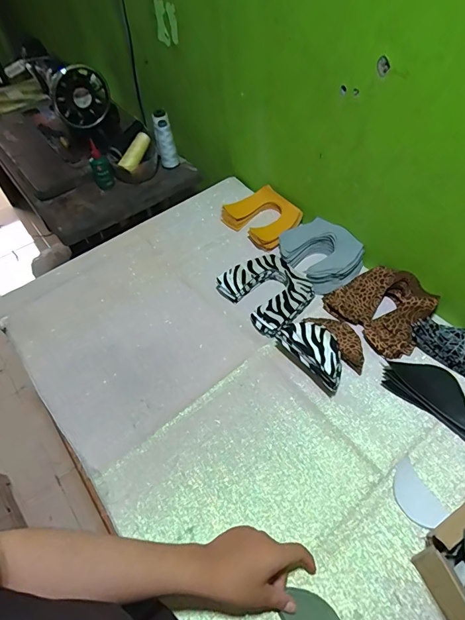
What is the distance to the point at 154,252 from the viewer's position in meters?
0.825

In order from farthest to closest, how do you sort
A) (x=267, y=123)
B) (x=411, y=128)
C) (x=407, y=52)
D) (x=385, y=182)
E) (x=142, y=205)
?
(x=142, y=205), (x=267, y=123), (x=385, y=182), (x=411, y=128), (x=407, y=52)

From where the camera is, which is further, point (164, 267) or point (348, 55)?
point (164, 267)

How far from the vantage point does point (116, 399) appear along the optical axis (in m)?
0.626

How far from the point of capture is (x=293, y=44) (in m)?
0.628

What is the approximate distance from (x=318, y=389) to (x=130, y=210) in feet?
2.065

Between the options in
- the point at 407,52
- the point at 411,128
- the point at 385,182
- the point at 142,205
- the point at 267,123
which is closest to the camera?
the point at 407,52

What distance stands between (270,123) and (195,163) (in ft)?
0.908

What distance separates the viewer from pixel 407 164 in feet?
1.873

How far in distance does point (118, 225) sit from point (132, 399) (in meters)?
0.470

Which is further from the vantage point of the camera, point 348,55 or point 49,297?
point 49,297

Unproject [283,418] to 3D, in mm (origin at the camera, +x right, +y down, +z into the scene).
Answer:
(75, 161, 582)

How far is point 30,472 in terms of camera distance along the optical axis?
1277 millimetres

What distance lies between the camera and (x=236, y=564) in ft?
1.330

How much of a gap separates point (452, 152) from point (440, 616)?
0.546 m

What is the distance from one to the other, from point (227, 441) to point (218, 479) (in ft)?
0.178

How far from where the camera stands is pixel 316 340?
588 mm

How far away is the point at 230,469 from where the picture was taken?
543 millimetres

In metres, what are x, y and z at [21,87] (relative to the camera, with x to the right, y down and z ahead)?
(-0.673, -0.709, 1.248)

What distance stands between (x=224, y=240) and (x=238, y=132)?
0.769 ft

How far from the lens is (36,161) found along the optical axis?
3.556ft

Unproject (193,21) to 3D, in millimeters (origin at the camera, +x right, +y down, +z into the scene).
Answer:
(-82, -600, 814)

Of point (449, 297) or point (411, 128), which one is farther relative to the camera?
point (449, 297)
